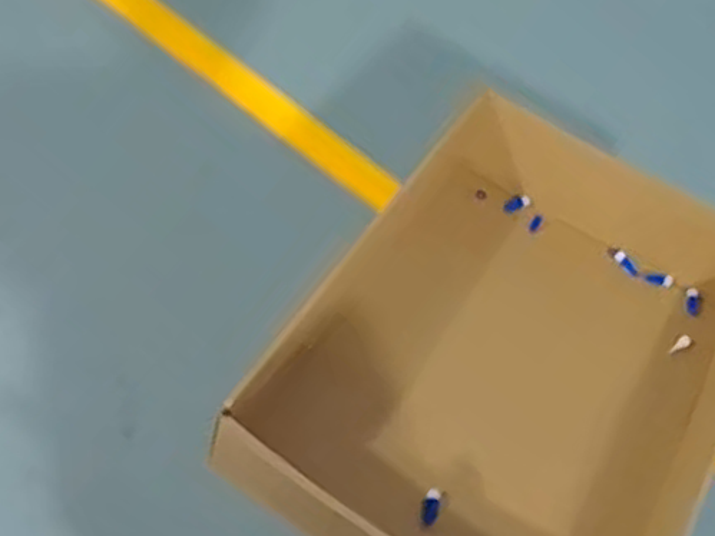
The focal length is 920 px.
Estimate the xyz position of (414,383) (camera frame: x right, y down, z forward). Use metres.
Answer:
(0.053, 0.107, 0.837)

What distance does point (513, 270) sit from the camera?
0.96 m

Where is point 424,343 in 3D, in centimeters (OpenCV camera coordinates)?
(6.5, 7.3, 87.2)

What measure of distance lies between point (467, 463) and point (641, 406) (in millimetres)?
196

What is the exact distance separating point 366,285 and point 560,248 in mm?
233

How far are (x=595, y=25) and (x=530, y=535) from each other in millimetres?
1629

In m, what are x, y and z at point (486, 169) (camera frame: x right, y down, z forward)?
(0.139, -0.104, 0.994)

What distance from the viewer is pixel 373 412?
31.30 inches

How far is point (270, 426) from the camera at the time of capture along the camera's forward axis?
74.4cm

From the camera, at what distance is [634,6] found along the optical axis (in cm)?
211.1

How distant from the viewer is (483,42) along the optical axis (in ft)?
6.99

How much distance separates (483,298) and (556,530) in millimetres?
254

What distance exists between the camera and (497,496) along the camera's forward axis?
77.5cm

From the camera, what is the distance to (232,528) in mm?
1338

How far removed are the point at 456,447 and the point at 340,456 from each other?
10.9 cm

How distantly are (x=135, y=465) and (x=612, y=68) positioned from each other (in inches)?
56.09

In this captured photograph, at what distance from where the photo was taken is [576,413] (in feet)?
2.82

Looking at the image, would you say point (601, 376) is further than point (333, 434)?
Yes

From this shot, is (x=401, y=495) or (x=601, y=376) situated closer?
(x=401, y=495)

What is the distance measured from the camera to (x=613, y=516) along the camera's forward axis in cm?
78.3
